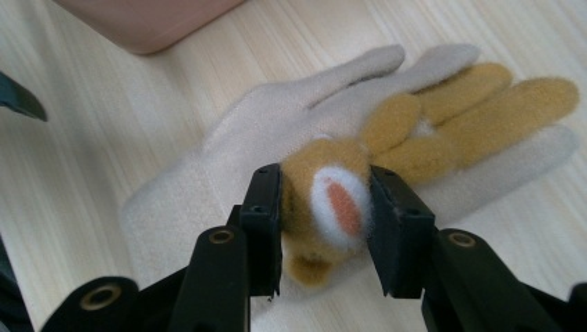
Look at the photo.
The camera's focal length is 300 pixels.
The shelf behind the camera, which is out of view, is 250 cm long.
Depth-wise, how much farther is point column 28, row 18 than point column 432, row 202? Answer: 10.8 centimeters.
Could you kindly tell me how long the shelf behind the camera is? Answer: The shelf behind the camera is 250 cm long.
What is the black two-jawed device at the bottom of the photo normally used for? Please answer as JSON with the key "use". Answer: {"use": "gripping and picking up objects"}
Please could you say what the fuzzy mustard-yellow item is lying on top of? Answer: The pale greyish-cream glove
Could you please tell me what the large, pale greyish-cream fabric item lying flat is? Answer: A glove
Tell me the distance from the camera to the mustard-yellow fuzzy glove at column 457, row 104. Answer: That's 10.1 centimeters.
